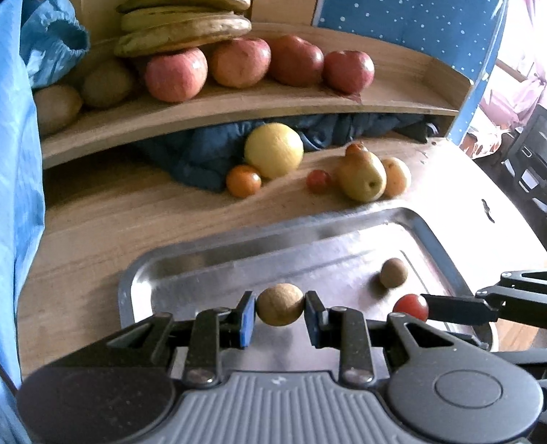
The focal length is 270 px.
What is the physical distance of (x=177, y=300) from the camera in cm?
18.4

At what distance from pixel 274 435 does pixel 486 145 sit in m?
2.079

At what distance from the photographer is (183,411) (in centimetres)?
4.3

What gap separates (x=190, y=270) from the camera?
0.200 meters

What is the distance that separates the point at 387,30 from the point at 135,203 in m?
0.462

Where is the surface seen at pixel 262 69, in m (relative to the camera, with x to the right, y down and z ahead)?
(-0.013, -0.162, 0.252)

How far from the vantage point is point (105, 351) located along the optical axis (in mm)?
60

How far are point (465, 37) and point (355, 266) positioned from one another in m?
0.548

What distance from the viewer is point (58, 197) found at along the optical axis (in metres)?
0.226

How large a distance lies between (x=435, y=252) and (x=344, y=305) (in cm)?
12.7

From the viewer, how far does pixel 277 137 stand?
0.824ft

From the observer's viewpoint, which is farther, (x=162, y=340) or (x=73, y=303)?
(x=73, y=303)

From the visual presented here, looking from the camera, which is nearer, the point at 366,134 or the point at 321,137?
the point at 321,137

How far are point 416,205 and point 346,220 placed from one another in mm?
122

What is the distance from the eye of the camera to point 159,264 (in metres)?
0.188

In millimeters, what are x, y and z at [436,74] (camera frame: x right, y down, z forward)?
(325, -302, 407)

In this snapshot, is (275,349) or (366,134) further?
(366,134)

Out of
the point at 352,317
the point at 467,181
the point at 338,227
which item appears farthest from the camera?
the point at 467,181

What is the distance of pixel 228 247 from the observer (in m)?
0.208

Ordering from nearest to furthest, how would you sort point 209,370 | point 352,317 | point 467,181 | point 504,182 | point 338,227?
point 209,370
point 352,317
point 338,227
point 467,181
point 504,182

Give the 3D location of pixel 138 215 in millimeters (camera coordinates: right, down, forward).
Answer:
(-127, -7, 229)

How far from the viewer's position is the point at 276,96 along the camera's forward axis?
10.73 inches

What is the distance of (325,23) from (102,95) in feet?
1.022
